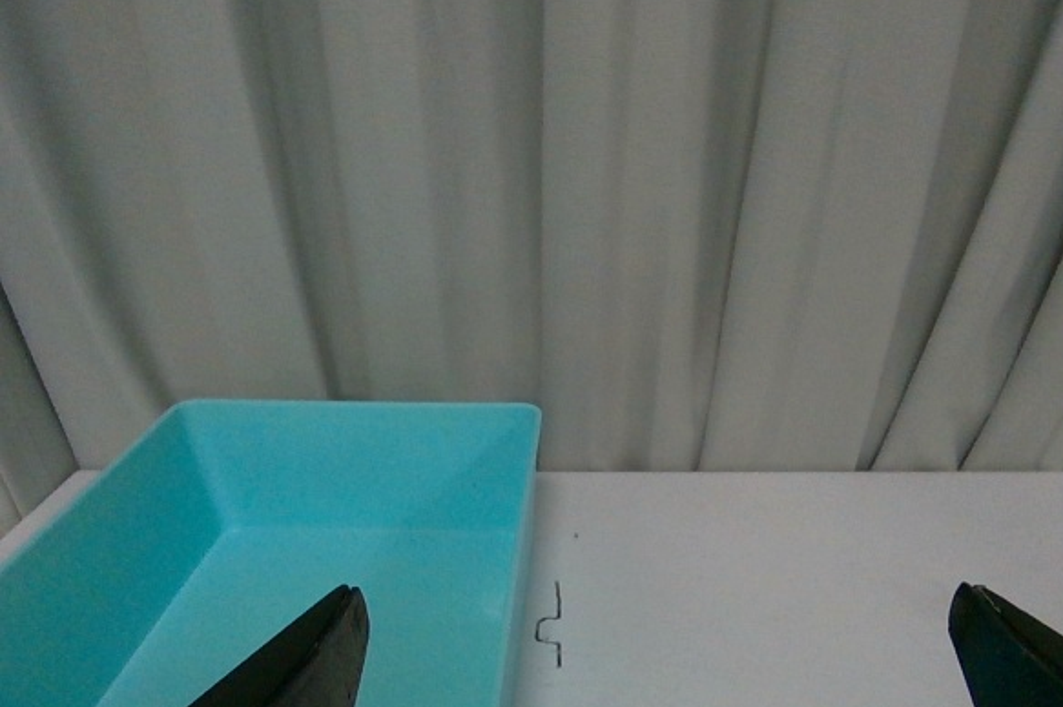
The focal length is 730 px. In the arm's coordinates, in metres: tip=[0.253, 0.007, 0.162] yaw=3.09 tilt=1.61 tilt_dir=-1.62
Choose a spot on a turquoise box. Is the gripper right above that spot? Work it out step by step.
Turquoise box: at (276, 593)
Where the gripper would land: below the picture
Offset right in the picture ~ -0.200 m
Offset up in the picture ~ 0.287 m
Picture right, in the arm's axes = (cos(yaw), sin(yaw)) = (cos(3.09), sin(3.09)) = (-0.999, 0.052)
Picture up, in the arm's axes = (-sin(yaw), cos(yaw)) = (-0.052, -0.999)
Move = offset right * picture right + offset up * picture up = -0.200 * (-0.999, 0.052) + 0.287 * (-0.052, -0.999) = (0.185, -0.297) m
New position = tip + move = (0.253, 0.007) + (0.185, -0.297) = (0.438, -0.290) m
Length of the move = sqrt(0.185**2 + (-0.297)**2) = 0.350 m
Lined up (within 0.02 m)? 0.350 >= 0.02, so no
